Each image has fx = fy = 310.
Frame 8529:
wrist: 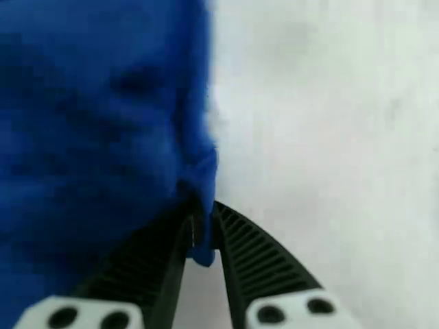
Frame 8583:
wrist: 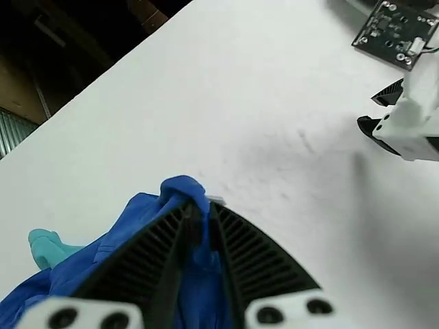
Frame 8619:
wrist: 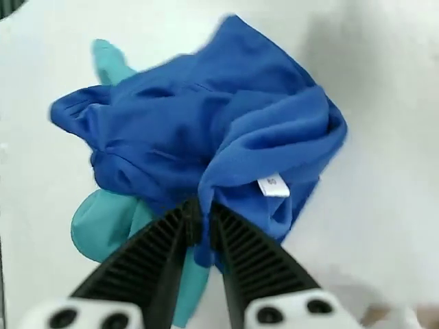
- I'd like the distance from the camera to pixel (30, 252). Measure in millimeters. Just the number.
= 403
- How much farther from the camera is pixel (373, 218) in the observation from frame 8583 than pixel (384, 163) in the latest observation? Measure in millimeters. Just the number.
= 82
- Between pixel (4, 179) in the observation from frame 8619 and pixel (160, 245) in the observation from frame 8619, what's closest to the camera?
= pixel (160, 245) in the observation from frame 8619
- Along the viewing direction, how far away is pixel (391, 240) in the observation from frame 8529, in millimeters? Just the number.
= 116
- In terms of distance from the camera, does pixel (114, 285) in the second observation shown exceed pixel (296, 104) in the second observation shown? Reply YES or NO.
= NO
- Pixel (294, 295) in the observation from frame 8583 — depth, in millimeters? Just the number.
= 77
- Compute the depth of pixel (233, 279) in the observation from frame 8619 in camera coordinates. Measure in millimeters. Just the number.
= 89
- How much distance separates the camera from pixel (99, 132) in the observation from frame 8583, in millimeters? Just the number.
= 474
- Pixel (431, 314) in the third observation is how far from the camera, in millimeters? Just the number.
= 204
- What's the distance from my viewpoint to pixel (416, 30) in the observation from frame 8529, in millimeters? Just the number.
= 95
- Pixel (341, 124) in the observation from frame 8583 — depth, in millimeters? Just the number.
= 349
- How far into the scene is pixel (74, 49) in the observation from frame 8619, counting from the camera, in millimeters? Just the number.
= 394
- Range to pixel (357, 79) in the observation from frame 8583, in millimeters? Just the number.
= 361
